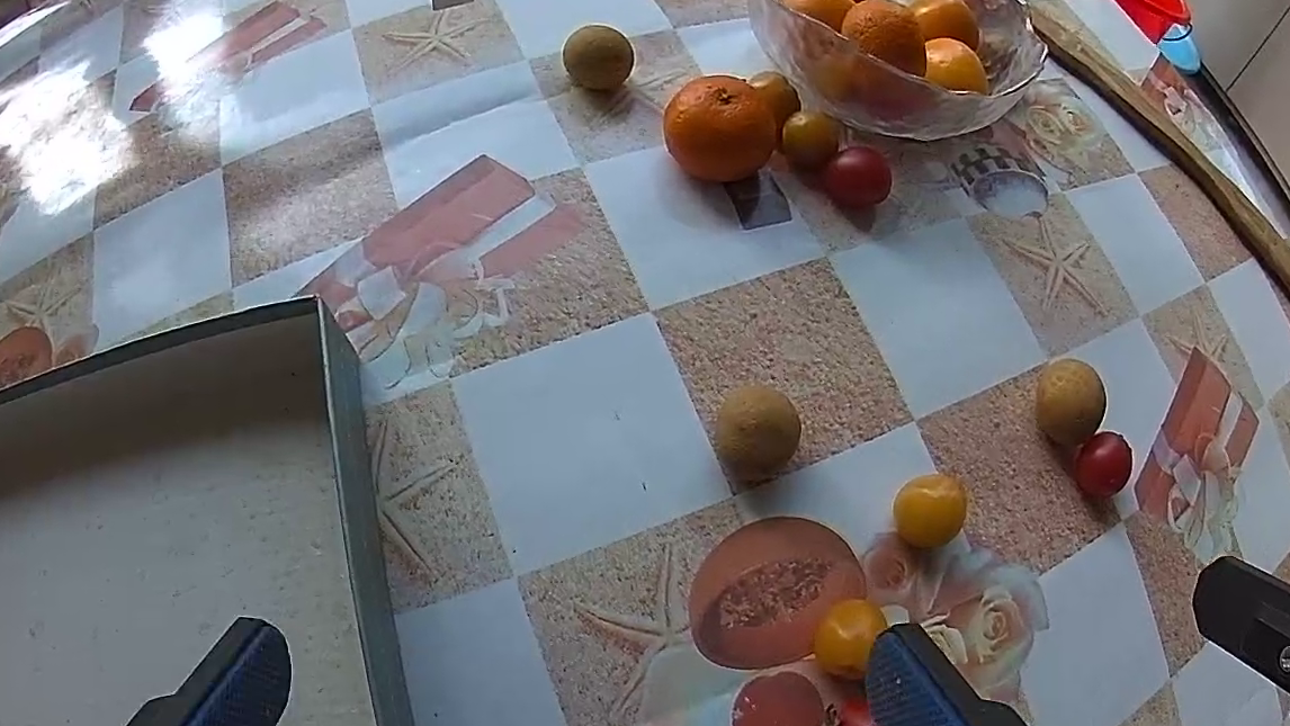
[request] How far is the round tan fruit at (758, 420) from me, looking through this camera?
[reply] 18.0 cm
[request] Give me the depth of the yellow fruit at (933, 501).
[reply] 17.6 cm
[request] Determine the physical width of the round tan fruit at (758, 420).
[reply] 2.4 cm
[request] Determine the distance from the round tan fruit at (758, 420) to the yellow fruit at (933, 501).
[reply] 5.7 cm
